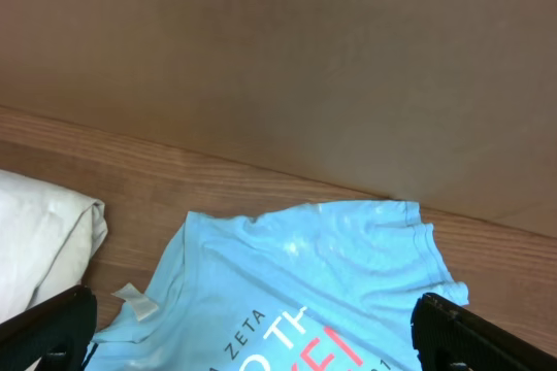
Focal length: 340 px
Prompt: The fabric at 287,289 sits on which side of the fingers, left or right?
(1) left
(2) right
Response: (2)

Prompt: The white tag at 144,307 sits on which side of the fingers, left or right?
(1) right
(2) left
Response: (2)

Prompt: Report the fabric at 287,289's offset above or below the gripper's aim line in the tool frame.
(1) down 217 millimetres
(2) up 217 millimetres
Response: (1)

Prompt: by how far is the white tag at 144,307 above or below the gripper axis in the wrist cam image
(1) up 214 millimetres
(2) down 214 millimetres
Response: (2)

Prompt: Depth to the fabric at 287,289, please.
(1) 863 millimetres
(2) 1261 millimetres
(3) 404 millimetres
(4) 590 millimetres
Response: (3)

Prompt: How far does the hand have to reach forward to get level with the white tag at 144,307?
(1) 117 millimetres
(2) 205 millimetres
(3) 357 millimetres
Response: (2)

